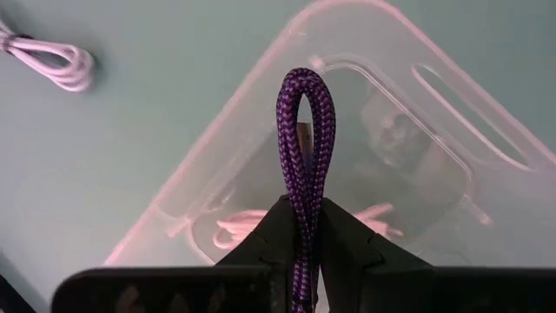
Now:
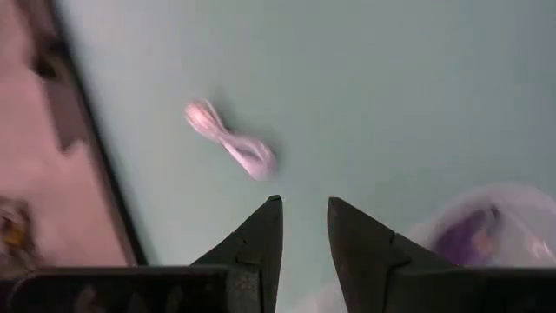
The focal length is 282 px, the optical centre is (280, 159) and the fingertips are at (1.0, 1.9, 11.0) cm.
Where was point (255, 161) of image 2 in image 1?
[67, 69]
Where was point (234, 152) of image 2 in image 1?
[32, 63]
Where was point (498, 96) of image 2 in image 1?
out of view
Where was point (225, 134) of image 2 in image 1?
[17, 43]
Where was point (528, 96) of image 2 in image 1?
out of view
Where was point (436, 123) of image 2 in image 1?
out of view
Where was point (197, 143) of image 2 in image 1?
out of view
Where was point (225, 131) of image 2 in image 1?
[18, 40]
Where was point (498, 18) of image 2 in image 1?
out of view
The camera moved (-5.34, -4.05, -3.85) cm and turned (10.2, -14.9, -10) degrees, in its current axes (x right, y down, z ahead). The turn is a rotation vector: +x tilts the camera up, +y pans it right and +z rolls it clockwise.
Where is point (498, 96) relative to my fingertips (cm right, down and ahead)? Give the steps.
Match in image 1: out of view, so can't triangulate
Depth ≈ 19.5 cm
Right of the camera ≈ 15.3 cm
Down from the camera ≈ -4.4 cm
Offset = (right, down, depth) − fingertips = (15.3, -4.4, 19.5) − (1.0, 1.9, 11.0) = (14.3, -6.3, 8.5) cm
Would the fingertips close on that exact spot? no
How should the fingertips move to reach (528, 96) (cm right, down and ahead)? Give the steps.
Match in image 1: out of view, so can't triangulate
Depth ≈ 18.7 cm
Right of the camera ≈ 16.7 cm
Down from the camera ≈ -4.2 cm
Offset = (right, down, depth) − fingertips = (16.7, -4.2, 18.7) − (1.0, 1.9, 11.0) = (15.7, -6.1, 7.7) cm
Would the fingertips close on that exact spot? no
